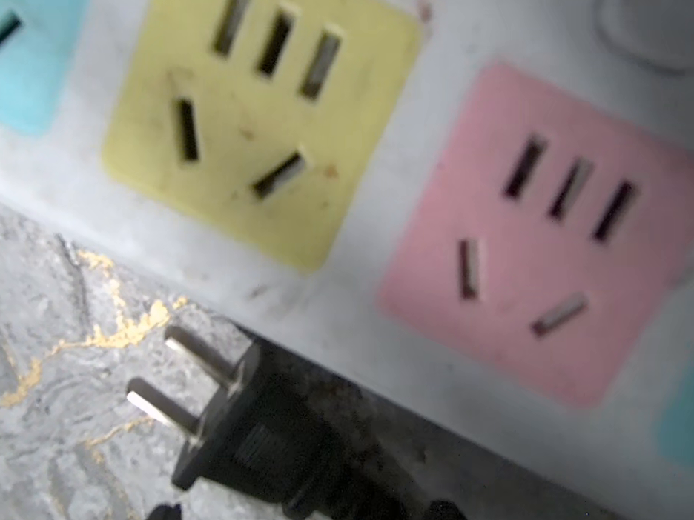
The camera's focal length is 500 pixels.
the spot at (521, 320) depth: 70 millimeters.
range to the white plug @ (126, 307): Not visible.
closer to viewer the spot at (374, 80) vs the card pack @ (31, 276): Not in the image.
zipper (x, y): Not in view.
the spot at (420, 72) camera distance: 64 millimeters.
